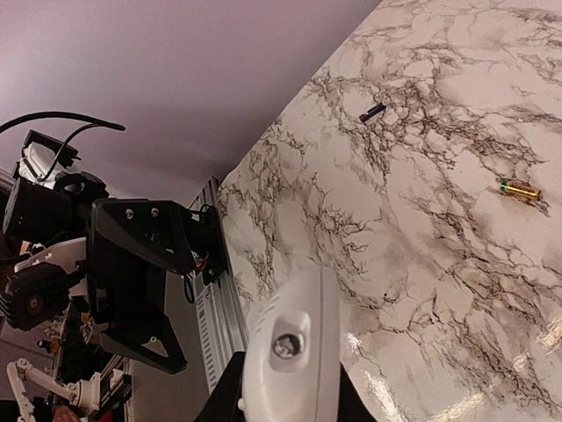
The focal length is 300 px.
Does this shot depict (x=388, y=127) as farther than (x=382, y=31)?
No

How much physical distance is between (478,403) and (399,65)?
468 millimetres

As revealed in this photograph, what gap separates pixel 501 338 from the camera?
0.620 ft

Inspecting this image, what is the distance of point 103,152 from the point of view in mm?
658

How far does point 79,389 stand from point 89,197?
0.904 metres

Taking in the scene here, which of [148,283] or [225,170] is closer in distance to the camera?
[148,283]

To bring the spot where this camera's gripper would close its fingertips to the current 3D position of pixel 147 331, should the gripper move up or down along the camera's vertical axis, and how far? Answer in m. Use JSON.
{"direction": "down", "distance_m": 0.051}

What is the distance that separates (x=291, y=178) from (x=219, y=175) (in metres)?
0.318

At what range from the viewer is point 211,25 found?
0.562 meters

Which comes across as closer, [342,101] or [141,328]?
[141,328]

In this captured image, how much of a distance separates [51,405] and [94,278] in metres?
0.896

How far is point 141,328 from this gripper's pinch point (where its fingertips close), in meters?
0.178

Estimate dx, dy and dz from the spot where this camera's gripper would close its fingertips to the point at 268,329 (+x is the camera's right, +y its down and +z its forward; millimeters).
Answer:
(-3, -27, -36)

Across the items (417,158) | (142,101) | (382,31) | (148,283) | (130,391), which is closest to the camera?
(148,283)

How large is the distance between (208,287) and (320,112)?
396mm

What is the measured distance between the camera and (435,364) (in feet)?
0.734

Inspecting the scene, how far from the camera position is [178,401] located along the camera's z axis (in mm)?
481

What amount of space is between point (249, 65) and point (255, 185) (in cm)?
28.1

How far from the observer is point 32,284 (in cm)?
15.0

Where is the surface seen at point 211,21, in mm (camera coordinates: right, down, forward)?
(-136, -402, 557)

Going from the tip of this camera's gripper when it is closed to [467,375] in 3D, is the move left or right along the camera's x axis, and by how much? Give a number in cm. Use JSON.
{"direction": "right", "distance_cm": 16.4}

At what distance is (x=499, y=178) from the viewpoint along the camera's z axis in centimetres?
24.6

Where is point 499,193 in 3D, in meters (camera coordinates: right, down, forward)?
(0.222, -0.015, 0.241)

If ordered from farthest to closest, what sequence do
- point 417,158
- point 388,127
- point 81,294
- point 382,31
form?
point 382,31 → point 388,127 → point 417,158 → point 81,294

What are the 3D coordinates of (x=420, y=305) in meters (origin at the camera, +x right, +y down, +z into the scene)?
(0.143, 0.095, 0.263)

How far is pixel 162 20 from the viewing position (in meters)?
0.527

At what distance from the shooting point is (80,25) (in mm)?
473
